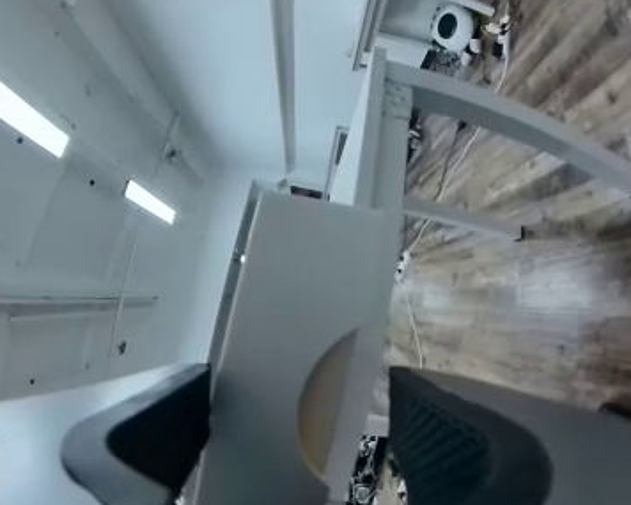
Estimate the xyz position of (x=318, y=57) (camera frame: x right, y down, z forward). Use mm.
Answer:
(46, -1841, 2178)

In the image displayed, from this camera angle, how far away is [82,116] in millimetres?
2086

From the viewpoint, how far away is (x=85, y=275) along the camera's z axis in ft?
8.71

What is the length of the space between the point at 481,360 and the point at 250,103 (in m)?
3.18

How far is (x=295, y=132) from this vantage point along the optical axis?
11.137ft

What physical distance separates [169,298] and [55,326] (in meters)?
2.19

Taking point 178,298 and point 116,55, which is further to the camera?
point 178,298

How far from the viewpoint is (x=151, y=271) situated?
13.504ft

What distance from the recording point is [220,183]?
4.85m

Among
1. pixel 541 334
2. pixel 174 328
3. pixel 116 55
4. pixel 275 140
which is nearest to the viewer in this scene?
pixel 541 334

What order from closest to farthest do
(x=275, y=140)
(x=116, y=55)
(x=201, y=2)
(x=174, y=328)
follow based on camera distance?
1. (x=201, y=2)
2. (x=116, y=55)
3. (x=275, y=140)
4. (x=174, y=328)

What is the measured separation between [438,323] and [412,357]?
1.198 ft

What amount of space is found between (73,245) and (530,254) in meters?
3.85

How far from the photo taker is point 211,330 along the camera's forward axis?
173.31 inches

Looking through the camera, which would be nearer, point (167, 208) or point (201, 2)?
point (201, 2)

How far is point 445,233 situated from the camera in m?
1.42

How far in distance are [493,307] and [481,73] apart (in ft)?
3.67

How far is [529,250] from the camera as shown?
811 mm

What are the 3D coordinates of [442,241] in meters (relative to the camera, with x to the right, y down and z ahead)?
(0.720, -0.056, 1.450)

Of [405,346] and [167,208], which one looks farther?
[167,208]

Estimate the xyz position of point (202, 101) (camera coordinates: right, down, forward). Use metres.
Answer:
(-1.320, -1.785, 2.735)

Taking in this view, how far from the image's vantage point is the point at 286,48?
6.844ft

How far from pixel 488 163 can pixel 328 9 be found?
1.79 m
